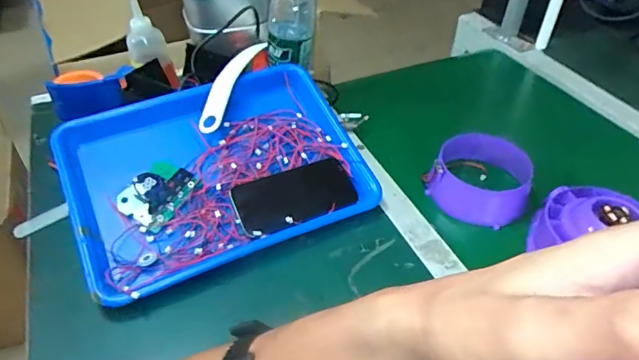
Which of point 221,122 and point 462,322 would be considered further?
point 221,122

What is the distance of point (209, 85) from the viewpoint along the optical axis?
2.012 feet

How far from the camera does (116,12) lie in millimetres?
1042

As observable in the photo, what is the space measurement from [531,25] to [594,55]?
0.543 ft

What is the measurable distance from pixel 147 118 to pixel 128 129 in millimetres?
27

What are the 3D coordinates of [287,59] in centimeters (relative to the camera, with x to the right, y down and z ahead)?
(-4.6, -17.2, 67.1)

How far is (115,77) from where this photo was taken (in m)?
0.681

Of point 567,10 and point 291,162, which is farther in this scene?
point 567,10

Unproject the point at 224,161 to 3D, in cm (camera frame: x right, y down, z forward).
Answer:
(-11.7, -2.3, 57.8)

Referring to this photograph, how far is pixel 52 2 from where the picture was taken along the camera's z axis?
105.3cm

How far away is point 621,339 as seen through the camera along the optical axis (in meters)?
0.119

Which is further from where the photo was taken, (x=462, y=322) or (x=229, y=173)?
(x=229, y=173)

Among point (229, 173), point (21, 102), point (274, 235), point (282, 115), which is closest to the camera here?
point (274, 235)

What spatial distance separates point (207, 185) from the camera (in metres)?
0.558

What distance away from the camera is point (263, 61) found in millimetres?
672

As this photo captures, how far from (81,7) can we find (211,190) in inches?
29.52

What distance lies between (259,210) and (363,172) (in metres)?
0.135

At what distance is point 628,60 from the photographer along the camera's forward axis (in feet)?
3.022

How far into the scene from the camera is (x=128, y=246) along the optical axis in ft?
1.667

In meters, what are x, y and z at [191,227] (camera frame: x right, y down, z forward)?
(-0.143, 0.053, 0.526)

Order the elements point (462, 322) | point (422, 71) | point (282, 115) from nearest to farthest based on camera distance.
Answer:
1. point (462, 322)
2. point (282, 115)
3. point (422, 71)

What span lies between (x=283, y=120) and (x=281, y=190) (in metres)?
0.110

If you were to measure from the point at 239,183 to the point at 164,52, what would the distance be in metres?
0.324
